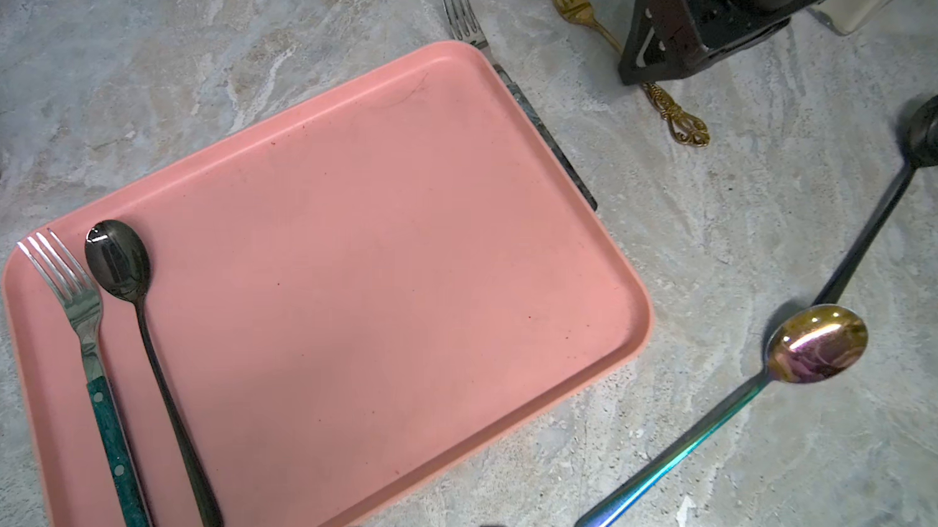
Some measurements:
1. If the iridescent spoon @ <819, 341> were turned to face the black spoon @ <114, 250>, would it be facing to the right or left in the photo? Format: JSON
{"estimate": "left"}
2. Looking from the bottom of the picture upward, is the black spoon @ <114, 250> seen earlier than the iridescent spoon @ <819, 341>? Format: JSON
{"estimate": "no"}
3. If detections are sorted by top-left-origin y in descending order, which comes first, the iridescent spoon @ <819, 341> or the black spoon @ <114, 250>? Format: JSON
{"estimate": "the iridescent spoon"}
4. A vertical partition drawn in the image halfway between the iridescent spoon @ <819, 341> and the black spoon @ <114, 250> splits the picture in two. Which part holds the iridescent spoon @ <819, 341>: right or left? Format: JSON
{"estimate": "right"}
